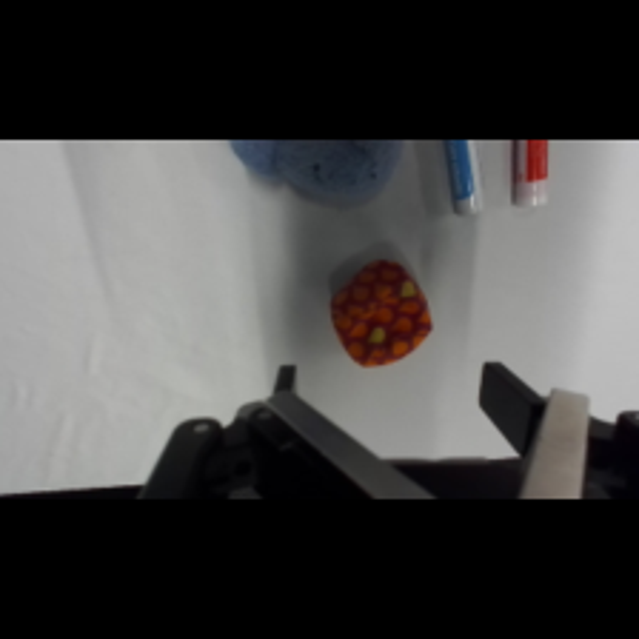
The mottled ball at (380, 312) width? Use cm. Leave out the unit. 6.0
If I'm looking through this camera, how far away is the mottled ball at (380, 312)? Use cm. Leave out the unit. 21.8
